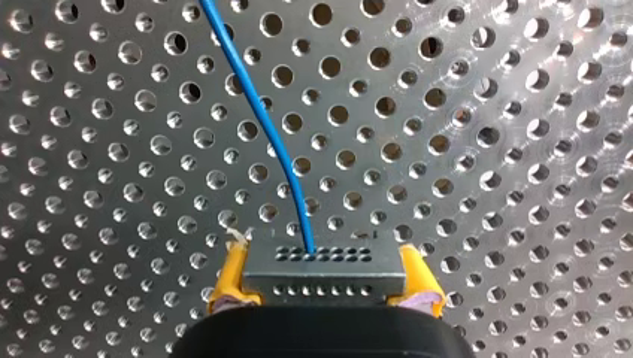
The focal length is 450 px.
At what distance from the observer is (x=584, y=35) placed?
0.173 m

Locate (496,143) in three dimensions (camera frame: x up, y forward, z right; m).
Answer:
(0.020, 0.191, 0.075)

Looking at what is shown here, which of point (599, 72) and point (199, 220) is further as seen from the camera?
point (199, 220)

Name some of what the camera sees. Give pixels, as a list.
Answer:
- blue cable (259,111)

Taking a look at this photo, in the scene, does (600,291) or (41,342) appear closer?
(600,291)

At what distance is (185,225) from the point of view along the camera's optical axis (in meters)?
0.217

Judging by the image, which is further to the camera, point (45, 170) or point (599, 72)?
point (45, 170)

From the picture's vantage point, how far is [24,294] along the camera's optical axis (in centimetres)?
23.6

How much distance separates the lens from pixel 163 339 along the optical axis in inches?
9.52

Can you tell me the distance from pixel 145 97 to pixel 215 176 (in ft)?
0.148

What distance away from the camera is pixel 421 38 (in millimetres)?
177

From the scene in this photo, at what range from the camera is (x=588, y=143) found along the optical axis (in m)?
0.189

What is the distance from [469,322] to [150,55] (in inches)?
7.60

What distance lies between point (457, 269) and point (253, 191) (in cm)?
10.4

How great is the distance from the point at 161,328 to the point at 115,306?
26mm

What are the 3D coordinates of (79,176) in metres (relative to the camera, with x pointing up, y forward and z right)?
(0.007, 0.208, -0.110)

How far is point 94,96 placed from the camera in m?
0.193

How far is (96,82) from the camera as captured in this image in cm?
19.1
